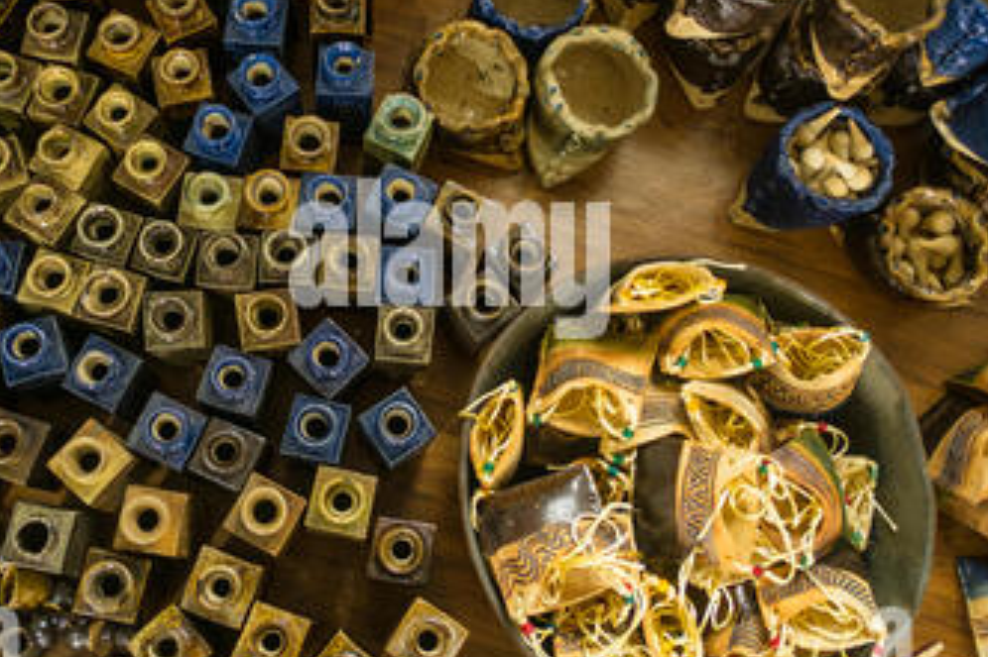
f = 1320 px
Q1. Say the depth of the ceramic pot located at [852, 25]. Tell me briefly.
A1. About 0.954 m from the camera.

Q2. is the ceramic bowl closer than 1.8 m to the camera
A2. Yes

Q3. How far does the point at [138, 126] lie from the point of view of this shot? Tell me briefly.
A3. That's 0.990 m.

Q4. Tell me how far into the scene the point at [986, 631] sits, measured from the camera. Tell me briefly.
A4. I'd estimate 0.985 m.

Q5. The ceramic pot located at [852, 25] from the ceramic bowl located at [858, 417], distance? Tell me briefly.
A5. That's roughly 0.282 m.

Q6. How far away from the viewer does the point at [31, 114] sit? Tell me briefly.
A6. I'd estimate 0.990 m.

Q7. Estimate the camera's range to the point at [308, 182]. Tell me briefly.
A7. About 0.969 m from the camera.

